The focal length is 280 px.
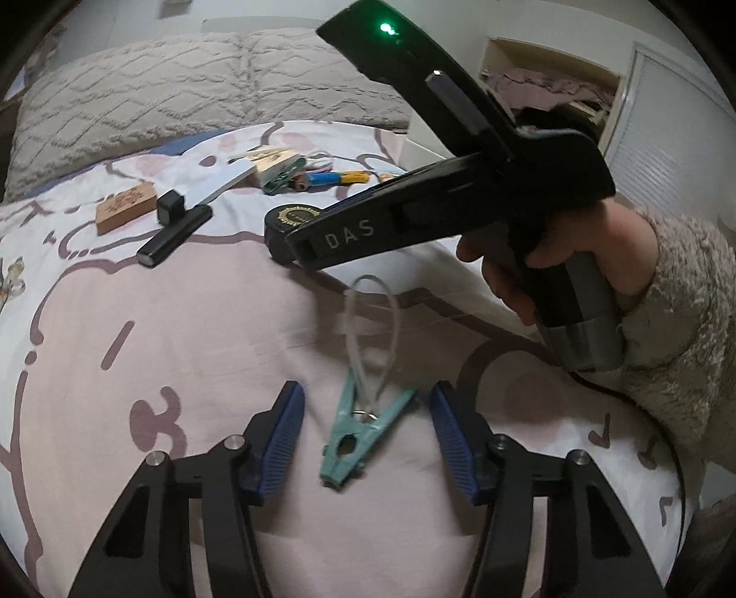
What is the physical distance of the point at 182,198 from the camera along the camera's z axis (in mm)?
191

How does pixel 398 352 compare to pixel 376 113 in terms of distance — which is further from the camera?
pixel 376 113

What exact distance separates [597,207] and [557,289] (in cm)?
5.1

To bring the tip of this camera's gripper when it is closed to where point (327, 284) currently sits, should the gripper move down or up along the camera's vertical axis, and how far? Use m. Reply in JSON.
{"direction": "up", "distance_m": 0.053}

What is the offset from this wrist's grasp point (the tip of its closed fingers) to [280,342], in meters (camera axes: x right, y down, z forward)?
(-0.041, -0.022, 0.002)

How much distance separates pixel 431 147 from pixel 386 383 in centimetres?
33.5

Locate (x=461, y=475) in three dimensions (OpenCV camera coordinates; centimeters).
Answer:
(3.0, 5.0, 7.5)

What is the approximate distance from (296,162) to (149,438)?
0.260 meters

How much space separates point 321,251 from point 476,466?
0.306ft

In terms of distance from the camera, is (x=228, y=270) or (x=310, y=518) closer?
(x=310, y=518)

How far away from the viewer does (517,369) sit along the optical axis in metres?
0.144

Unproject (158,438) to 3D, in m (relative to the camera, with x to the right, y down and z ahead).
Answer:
(-0.085, 0.050, 0.086)

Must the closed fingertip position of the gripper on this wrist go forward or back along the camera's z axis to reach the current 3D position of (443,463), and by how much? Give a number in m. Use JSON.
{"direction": "back", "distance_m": 0.028}

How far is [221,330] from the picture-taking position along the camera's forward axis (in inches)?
5.17

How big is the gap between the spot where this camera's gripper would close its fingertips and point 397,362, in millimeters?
21

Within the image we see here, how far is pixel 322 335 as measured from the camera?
14.0 centimetres

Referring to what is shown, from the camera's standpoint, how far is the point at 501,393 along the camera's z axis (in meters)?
0.132

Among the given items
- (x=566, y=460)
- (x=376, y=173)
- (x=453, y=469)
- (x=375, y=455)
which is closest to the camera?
(x=566, y=460)

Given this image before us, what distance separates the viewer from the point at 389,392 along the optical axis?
0.124 metres

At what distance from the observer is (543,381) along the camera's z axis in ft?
0.463

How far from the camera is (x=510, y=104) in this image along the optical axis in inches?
38.50

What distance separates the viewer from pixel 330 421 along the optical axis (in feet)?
0.361

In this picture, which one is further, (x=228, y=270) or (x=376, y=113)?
(x=376, y=113)

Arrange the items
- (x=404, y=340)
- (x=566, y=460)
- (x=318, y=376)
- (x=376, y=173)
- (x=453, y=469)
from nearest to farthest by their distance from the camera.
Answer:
(x=566, y=460) → (x=453, y=469) → (x=318, y=376) → (x=404, y=340) → (x=376, y=173)

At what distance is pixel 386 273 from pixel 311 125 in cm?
32.5

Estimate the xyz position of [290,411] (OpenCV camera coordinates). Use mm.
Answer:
(-27, 35, 98)

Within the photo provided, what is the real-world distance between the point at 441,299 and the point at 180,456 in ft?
0.537
